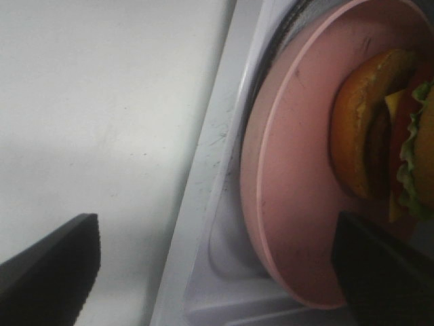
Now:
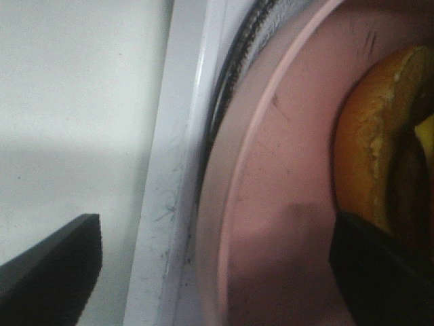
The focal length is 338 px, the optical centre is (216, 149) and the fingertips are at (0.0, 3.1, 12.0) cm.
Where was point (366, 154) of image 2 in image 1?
[353, 114]
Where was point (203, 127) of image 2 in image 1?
[250, 83]
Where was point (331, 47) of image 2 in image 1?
[338, 44]
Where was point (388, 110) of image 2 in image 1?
[370, 87]
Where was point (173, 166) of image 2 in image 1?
[227, 109]
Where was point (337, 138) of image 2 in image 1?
[335, 106]
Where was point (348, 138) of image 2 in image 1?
[343, 104]
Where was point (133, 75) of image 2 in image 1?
[201, 50]
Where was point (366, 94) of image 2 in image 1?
[358, 76]
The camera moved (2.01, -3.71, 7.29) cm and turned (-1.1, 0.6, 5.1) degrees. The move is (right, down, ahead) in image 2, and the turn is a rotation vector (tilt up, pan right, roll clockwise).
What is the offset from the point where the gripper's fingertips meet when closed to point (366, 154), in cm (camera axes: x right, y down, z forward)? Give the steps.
In image 1: (353, 114)
Lens distortion: small
With the camera's turn undone = (353, 114) rotated by (1.1, -0.6, -5.1) degrees = (345, 96)
Parallax in y = 96 − 154 = -58 px
Pixels from centre = 96 − 149 = -53 px
Depth = (focal length × move down − pixels from centre × move ahead) ÷ parallax = (338 × (-3.71) − (-53) × 7.29) ÷ (-58) = (-1253.98 − (-386.37)) ÷ (-58) = -867.61 ÷ (-58) = 15.0 cm
Right of the camera = (x − centre x) × depth ÷ focal length = (366 − 216) × 15.0 ÷ 338 = 6.7 cm
Down from the camera = (y − centre y) × depth ÷ focal length = (154 − 149) × 15.0 ÷ 338 = 0.2 cm
Offset = (right, down, depth) − fingertips = (6.7, 0.2, 15.0) − (0.0, 3.1, 12.0) = (6.7, -2.9, 3.0) cm
Between the fingers? no
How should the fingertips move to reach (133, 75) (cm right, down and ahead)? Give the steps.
In image 1: (201, 50)
Lens distortion: small
With the camera's turn undone = (201, 50) rotated by (1.1, -0.6, -5.1) degrees = (188, 45)
Parallax in x = 188 − 133 = 55 px
Pixels from centre = 188 − 216 = -28 px
Depth = (focal length × move right − pixels from centre × move ahead) ÷ parallax = (338 × 2.01 − (-28) × 7.29) ÷ 55 = (679.38 − (-204.12)) ÷ 55 = 883.5 ÷ 55 = 16.1 cm
Right of the camera = (x − centre x) × depth ÷ focal length = (133 − 216) × 16.1 ÷ 338 = -4.0 cm
Down from the camera = (y − centre y) × depth ÷ focal length = (75 − 149) × 16.1 ÷ 338 = -3.5 cm
Offset = (right, down, depth) − fingertips = (-4.0, -3.5, 16.1) − (0.0, 3.1, 12.0) = (-4.0, -6.6, 4.1) cm
Between the fingers? no
